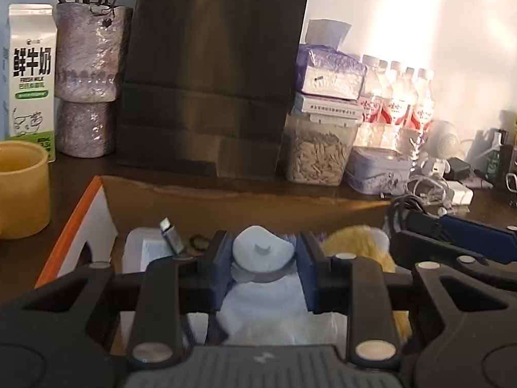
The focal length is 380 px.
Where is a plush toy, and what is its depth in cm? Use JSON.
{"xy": [357, 240], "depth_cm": 27.3}
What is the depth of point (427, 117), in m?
0.725
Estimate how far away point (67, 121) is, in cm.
55.0
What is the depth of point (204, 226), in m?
0.387
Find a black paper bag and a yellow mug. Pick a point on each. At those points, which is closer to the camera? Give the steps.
Black paper bag: at (206, 95), depth ≈ 57.4 cm
Yellow mug: at (5, 194), depth ≈ 30.6 cm
Compare the depths: 30.6 < 57.4
Answer: yellow mug
